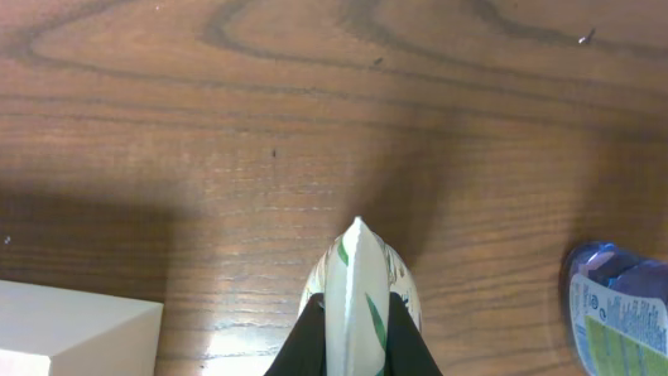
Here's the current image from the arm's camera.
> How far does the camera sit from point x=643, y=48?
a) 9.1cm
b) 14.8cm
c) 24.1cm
c
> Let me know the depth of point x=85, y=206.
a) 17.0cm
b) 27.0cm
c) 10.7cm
b
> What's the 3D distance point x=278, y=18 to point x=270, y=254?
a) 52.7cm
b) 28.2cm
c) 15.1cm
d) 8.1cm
c
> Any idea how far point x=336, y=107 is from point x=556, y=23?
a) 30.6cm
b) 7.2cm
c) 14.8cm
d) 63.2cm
c
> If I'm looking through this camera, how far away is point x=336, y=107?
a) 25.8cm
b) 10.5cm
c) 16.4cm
a
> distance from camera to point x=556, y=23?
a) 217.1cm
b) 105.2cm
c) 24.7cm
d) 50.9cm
c
